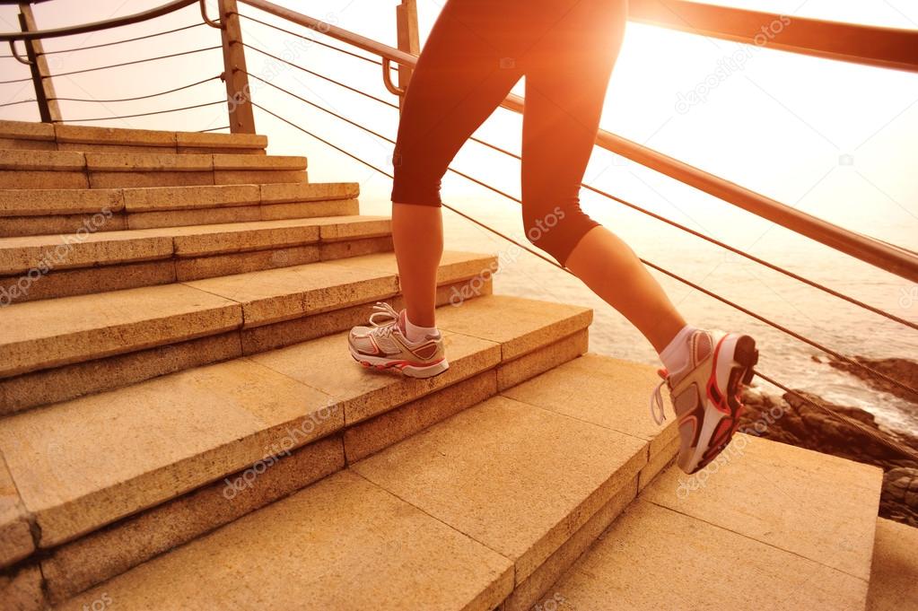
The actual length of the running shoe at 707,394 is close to 252 millimetres.
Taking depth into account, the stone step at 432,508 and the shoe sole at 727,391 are 617 millimetres apart.
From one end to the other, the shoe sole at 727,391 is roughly 242 millimetres.
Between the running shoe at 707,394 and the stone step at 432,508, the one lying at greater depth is the stone step.
